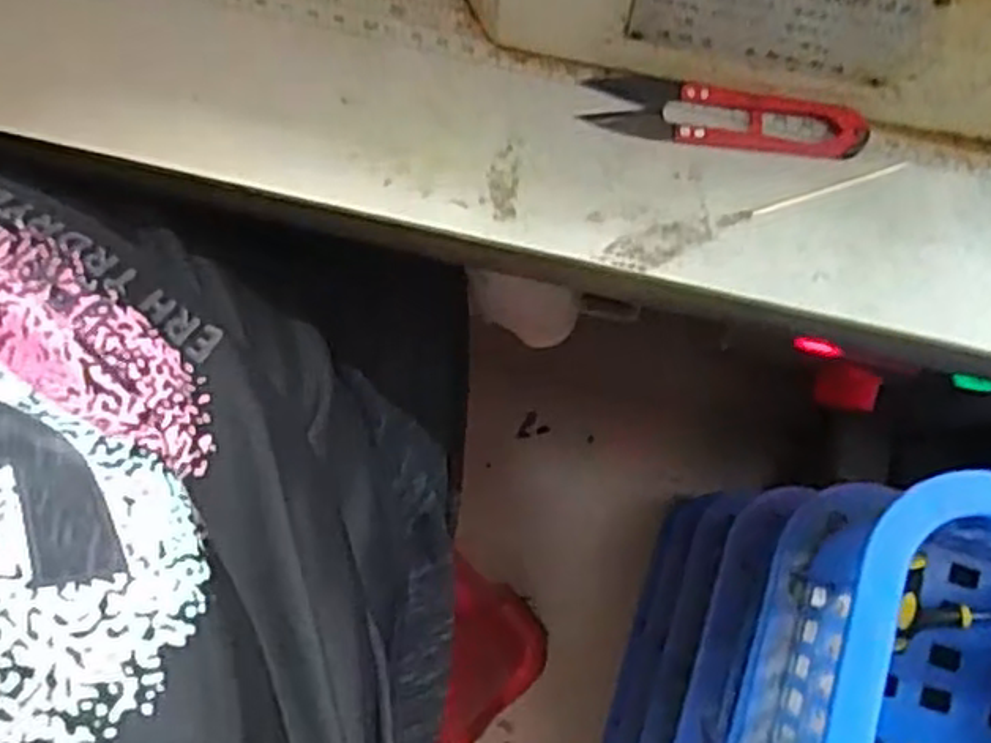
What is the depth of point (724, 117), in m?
0.336
